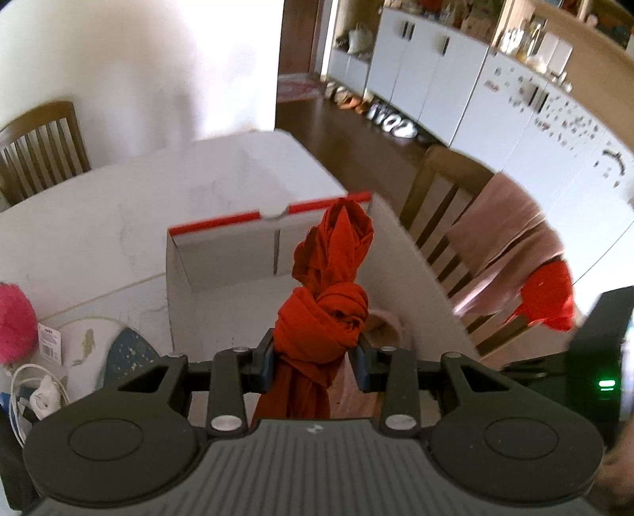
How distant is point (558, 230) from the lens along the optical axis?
1.26 m

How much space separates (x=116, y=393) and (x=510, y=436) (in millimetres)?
99

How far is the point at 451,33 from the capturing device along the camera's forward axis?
130.1 centimetres

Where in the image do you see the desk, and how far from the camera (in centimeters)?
(99, 222), 36.5 centimeters

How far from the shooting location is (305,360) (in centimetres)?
11.8

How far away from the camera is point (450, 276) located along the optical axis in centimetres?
76.1

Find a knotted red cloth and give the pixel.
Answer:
[323, 314]

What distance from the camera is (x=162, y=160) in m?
0.46

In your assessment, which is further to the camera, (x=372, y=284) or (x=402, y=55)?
(x=402, y=55)

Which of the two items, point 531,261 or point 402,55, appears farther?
point 402,55

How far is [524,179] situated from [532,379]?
1.70 metres

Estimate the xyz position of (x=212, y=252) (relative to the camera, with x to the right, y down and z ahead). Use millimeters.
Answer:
(-97, -13, 274)

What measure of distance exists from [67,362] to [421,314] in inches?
15.53

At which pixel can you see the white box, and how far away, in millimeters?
[222, 254], 282 millimeters

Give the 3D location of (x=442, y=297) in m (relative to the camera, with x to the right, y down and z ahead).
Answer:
(0.106, 0.027, 0.229)

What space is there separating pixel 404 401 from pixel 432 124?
2193mm

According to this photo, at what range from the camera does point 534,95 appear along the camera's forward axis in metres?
1.07

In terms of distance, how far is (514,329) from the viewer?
0.51 meters

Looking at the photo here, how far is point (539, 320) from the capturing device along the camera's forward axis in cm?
40.7

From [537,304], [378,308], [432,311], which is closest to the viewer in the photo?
[432,311]
